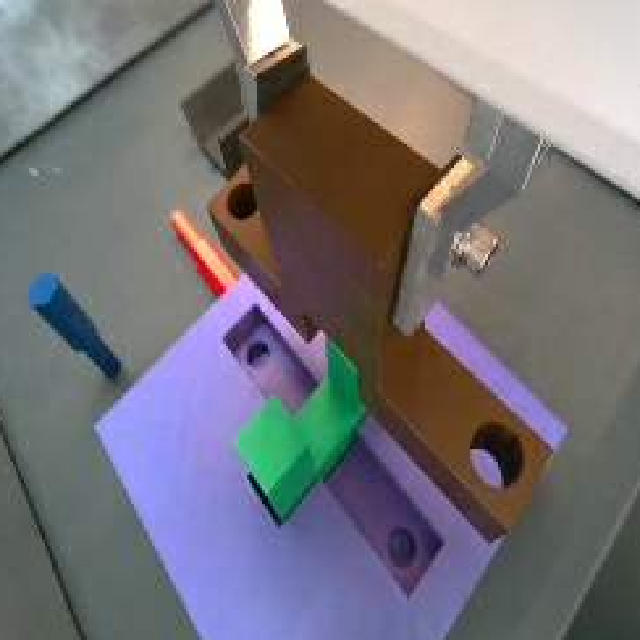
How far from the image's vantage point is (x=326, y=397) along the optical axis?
0.28m

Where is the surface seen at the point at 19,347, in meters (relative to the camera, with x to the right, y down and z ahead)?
(-0.286, 0.020, 0.384)

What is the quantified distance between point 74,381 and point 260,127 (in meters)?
0.31

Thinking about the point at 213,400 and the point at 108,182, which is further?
the point at 108,182

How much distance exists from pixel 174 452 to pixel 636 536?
31.6 cm

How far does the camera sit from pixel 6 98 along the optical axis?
480 mm

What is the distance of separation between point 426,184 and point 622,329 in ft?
1.05

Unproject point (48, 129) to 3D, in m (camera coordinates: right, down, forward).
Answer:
(-0.340, -0.179, 0.504)

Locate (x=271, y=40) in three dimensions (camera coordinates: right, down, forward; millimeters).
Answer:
(-17, -74, 144)

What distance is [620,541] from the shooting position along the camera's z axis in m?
0.29

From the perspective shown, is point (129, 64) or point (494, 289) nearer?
point (494, 289)

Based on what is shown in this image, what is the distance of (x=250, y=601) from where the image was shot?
0.24 m

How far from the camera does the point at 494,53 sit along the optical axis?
63mm

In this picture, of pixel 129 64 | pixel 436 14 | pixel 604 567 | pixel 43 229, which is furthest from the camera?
pixel 129 64

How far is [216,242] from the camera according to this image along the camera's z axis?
417 millimetres

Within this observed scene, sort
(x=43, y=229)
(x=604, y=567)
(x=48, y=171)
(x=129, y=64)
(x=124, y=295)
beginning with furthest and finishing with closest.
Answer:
(x=129, y=64) > (x=48, y=171) > (x=43, y=229) > (x=124, y=295) > (x=604, y=567)

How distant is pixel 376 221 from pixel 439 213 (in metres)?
0.02

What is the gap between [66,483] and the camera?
0.33 metres

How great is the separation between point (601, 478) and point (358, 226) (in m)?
0.29

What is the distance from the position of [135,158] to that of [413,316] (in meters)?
0.44

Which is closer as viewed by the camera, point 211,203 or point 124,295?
point 211,203

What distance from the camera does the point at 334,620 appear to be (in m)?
0.23

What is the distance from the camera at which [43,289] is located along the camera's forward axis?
28.3cm
